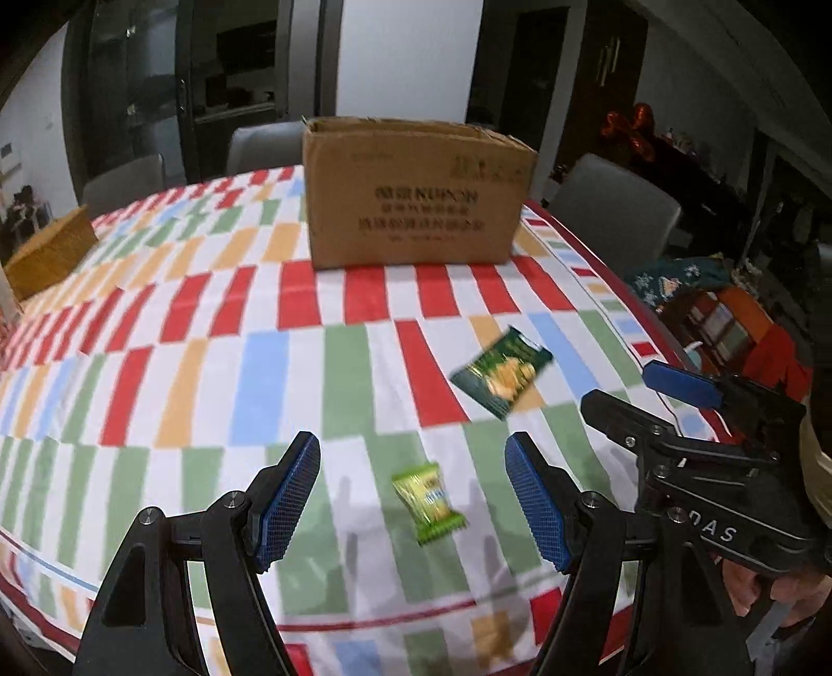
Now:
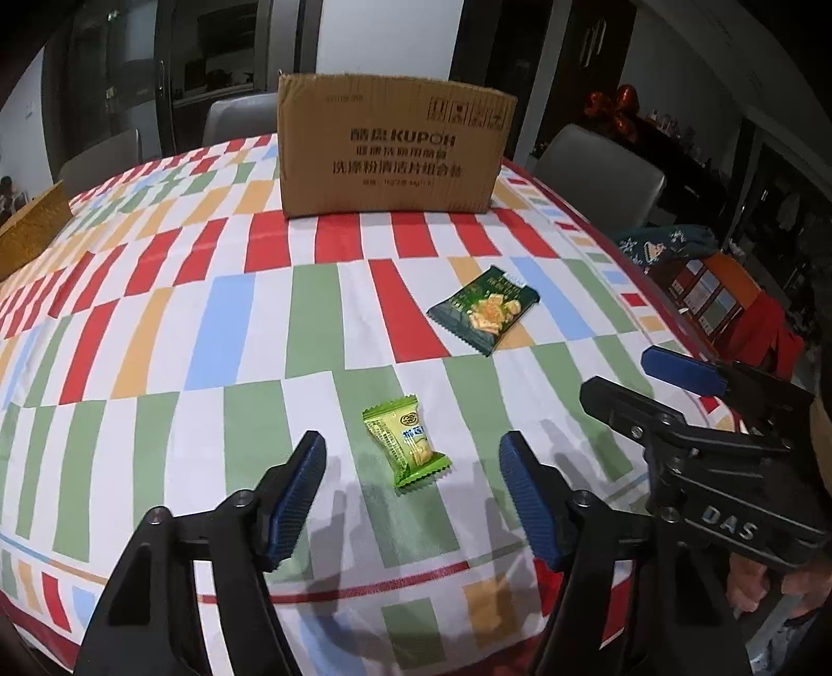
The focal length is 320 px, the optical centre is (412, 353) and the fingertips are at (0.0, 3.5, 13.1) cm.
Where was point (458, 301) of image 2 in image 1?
[477, 367]
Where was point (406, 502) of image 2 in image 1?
[426, 551]
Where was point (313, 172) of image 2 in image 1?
[341, 228]
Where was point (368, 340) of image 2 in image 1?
[396, 405]
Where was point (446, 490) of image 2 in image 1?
[461, 541]
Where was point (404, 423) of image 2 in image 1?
[427, 486]
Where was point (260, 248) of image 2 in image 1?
[291, 303]
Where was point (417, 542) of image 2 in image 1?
[433, 583]
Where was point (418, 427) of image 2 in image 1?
[438, 490]
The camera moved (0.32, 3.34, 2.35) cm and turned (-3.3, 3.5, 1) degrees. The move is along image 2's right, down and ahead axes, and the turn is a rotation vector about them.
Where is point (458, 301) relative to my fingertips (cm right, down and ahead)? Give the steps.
In image 1: (477, 367)
Lens distortion: small
With the camera's turn undone = (477, 367) rotated by (3.3, -3.5, -1) degrees = (457, 348)
Parallax in y = 348 - 301 = 47 px
Pixels from centre = 348 - 353 = -5 px
Depth = (focal length * move down - pixels from centre * move ahead) / parallax = (320 * 3.34 - (-5) * 2.35) / 47 = (1068.8 - (-11.75)) / 47 = 1080.55 / 47 = 23.0 cm
Right of the camera = (x - centre x) * depth / focal length = (458 - 412) * 23.0 / 320 = 3.3 cm
Down from the camera = (y - centre y) * depth / focal length = (301 - 353) * 23.0 / 320 = -3.7 cm
From the fingertips = (right, down, depth) - fingertips = (3.3, -3.7, 23.0) - (0.0, 3.5, 13.1) = (3.3, -7.2, 9.9) cm
Between the fingers? no
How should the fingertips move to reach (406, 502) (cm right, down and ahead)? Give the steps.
In image 1: (426, 551)
Lens distortion: too large to triangulate
Depth by eye ~ 14.4 cm
Right of the camera ~ -0.3 cm
Down from the camera ~ 7.2 cm
From the fingertips = (right, down, depth) - fingertips = (-0.3, 7.2, 14.4) - (0.0, 3.5, 13.1) = (-0.3, 3.7, 1.3) cm
Between the fingers? no
